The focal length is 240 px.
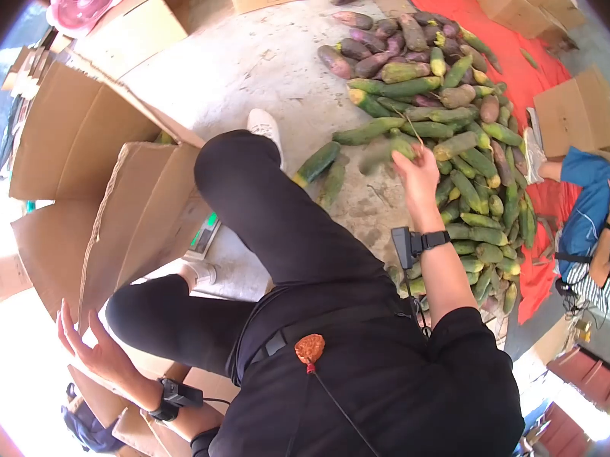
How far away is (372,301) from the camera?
1.134ft

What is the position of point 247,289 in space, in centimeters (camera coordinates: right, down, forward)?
(-19.6, 20.7, 76.7)

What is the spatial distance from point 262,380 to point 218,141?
326 millimetres

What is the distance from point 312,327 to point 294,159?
558 millimetres

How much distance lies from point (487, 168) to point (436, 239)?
1.499 feet

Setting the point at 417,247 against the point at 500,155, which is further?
the point at 500,155

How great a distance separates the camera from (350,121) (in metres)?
0.70

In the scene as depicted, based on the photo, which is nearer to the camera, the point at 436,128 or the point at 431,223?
the point at 431,223

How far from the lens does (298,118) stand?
0.70 meters

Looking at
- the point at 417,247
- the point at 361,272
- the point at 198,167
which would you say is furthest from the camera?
the point at 361,272

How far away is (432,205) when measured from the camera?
0.35 m

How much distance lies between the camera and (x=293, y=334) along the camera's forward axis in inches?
11.64

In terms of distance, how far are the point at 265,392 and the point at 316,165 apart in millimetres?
592

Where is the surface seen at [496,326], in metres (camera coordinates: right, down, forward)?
(0.936, 0.484, 0.790)

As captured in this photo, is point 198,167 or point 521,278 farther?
point 521,278

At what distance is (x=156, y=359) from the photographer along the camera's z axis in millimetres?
476

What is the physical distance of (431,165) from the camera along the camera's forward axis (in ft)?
1.23

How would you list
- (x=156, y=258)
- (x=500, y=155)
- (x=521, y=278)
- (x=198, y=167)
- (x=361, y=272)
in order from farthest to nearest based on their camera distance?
(x=521, y=278), (x=500, y=155), (x=156, y=258), (x=361, y=272), (x=198, y=167)

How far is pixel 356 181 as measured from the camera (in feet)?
2.35

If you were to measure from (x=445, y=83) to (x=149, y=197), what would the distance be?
84.8 cm

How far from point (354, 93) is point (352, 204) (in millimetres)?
365

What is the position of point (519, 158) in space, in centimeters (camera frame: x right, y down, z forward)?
(83.9, -27.7, 60.1)

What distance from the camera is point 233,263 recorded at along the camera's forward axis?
0.77 m
